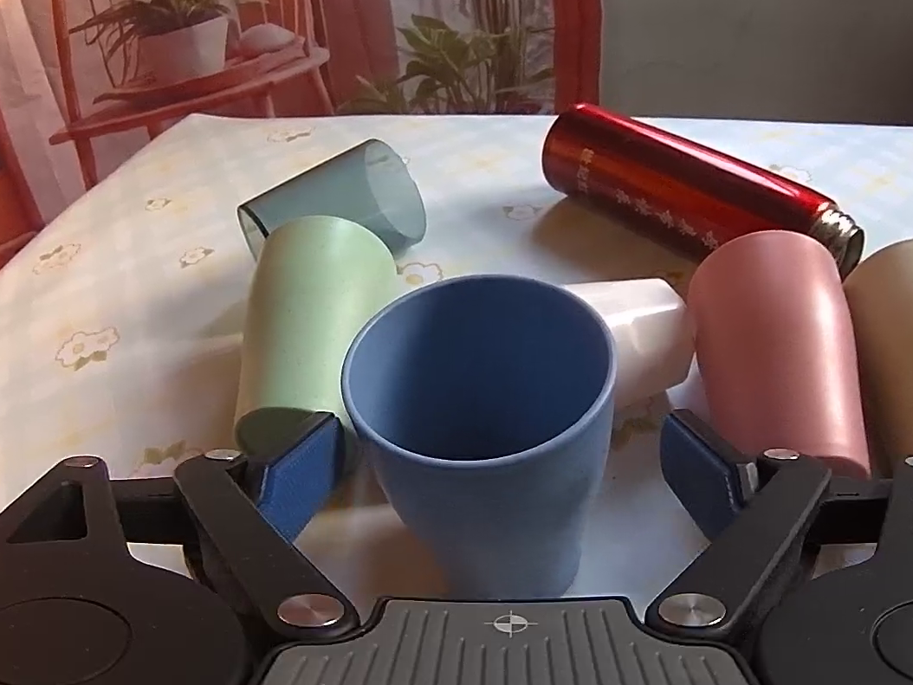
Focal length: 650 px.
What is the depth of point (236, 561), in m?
0.064
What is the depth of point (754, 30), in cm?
133.1
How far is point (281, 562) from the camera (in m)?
0.066
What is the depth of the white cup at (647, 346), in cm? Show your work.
Actual size ≈ 5.0 cm
Opposite edges: (619, 281), (666, 389)
Apparent size = sqrt((666 - 619)^2 + (389 - 281)^2) = 118 px
Depth = focal length * actual size / apparent size = 650 * 5.0 / 118 = 27.5 cm
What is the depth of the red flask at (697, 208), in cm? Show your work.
Actual size ≈ 5.8 cm
Opposite edges: (682, 248), (720, 152)
Apparent size = sqrt((720 - 682)^2 + (248 - 152)^2) = 103 px
Depth = focal length * actual size / apparent size = 650 * 5.8 / 103 = 36.6 cm
